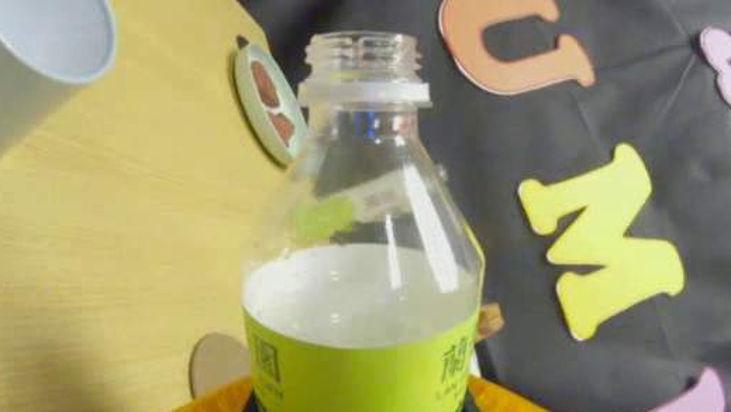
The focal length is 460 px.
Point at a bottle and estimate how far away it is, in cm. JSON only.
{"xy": [361, 288], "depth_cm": 9.0}
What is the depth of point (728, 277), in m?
0.673
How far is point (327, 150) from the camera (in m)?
0.101
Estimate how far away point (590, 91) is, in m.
0.779
